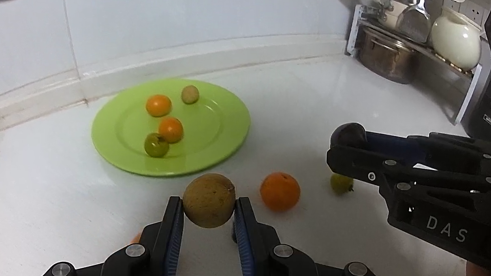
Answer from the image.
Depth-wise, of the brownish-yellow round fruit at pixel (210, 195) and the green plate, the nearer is the brownish-yellow round fruit.
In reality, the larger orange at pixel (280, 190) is 0.038 m wide.
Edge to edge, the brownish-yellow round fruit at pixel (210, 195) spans 0.024 m.
